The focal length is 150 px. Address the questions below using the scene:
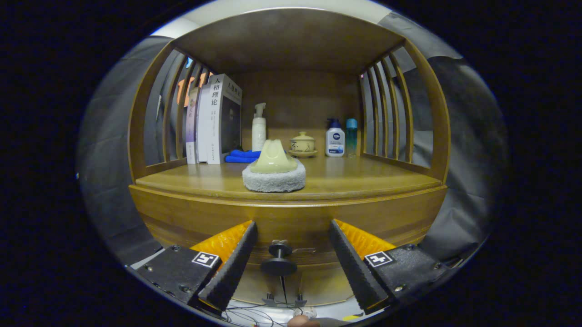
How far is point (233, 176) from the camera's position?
20.3cm

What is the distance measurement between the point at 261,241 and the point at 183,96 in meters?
0.412

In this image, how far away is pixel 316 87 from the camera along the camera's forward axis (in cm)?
43.9

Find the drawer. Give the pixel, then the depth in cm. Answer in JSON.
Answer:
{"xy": [291, 227], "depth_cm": 13.5}

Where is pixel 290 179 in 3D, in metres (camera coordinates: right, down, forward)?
(-0.005, 0.015, 0.145)

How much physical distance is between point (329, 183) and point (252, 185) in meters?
0.091

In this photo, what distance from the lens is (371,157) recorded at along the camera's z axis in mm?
405

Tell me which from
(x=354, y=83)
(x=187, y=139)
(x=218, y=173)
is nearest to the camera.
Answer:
(x=218, y=173)

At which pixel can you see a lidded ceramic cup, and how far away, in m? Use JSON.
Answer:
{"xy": [303, 144], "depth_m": 0.401}

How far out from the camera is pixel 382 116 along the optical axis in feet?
1.052

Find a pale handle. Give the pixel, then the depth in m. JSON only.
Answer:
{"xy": [274, 170], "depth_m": 0.145}

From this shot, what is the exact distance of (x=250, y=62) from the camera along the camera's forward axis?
1.130 ft

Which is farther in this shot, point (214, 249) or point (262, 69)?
point (262, 69)

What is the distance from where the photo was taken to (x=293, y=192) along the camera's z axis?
0.146 m

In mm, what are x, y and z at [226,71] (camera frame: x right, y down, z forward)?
(-256, -404, 381)

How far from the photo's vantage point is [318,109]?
17.98 inches

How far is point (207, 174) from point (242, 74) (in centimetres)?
46.2

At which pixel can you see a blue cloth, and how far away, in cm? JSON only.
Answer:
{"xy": [241, 155], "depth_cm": 34.0}

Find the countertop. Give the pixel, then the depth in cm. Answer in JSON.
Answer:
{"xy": [363, 179], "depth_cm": 18.7}

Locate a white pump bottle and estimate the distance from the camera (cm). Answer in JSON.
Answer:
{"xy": [258, 127], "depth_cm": 42.5}

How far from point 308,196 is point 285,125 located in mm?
382

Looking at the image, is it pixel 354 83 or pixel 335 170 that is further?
pixel 354 83

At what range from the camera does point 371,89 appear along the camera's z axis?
34.4 centimetres
